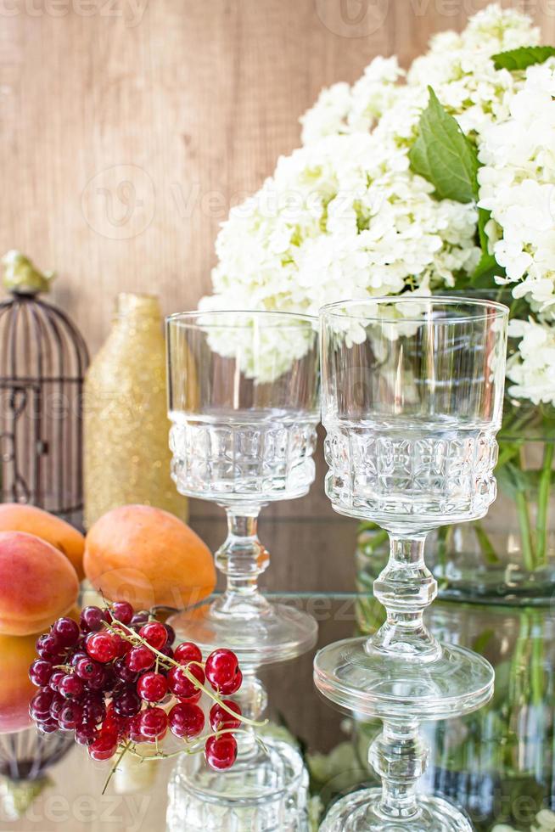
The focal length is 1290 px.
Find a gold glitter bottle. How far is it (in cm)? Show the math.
Location: (128, 416)
Opposite edges: (125, 504), (133, 295)
Apparent span = √((133 - 125)² + (504 - 295)²) = 209 px
Real span ≈ 11.7 cm
Distance = focal length · real span / apparent span = 1290 · 11.7 / 209 = 72.2 cm
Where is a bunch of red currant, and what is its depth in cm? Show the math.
Location: (132, 684)
Opposite edges: (36, 660), (241, 715)
Apparent span = √((241 - 36)² + (715 - 660)²) = 212 px
Real span ≈ 8.1 cm
Distance = focal length · real span / apparent span = 1290 · 8.1 / 212 = 49.3 cm
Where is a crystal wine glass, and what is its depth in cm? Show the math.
Location: (243, 458)
Opposite edges: (241, 313), (249, 665)
Apparent span = √((249 - 241)² + (665 - 313)²) = 352 px
Real span ≈ 15.8 cm
Distance = focal length · real span / apparent span = 1290 · 15.8 / 352 = 57.9 cm
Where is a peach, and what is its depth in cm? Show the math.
Location: (148, 558)
Opposite edges: (86, 539), (215, 580)
Apparent span = √((215 - 86)² + (580 - 539)²) = 135 px
Real span ≈ 6.2 cm
Distance = focal length · real span / apparent span = 1290 · 6.2 / 135 = 59.2 cm
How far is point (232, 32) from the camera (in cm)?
81.1
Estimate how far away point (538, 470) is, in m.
0.617
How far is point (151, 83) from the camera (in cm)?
81.9
